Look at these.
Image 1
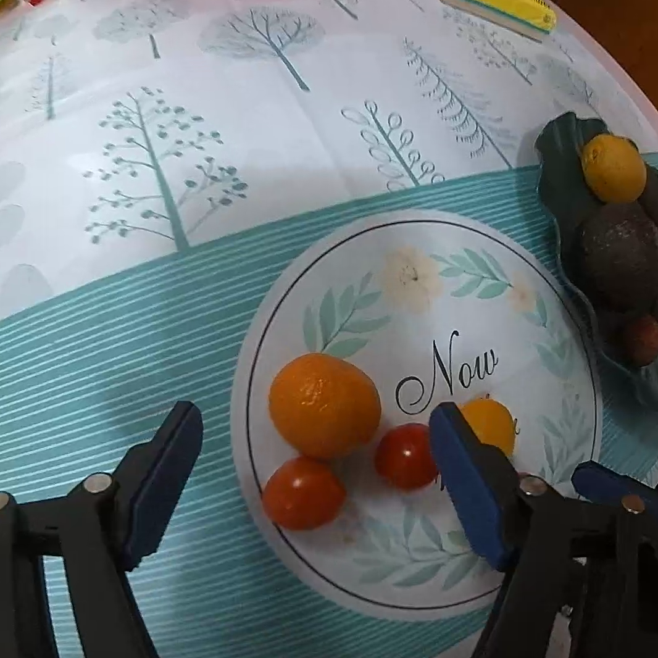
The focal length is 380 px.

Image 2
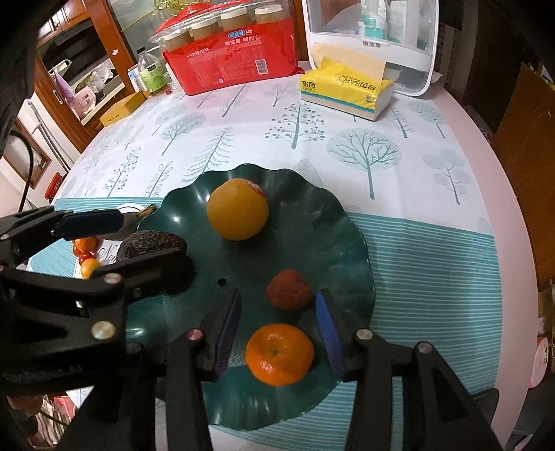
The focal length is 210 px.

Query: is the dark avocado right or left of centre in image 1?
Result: Right
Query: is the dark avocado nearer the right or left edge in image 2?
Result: Left
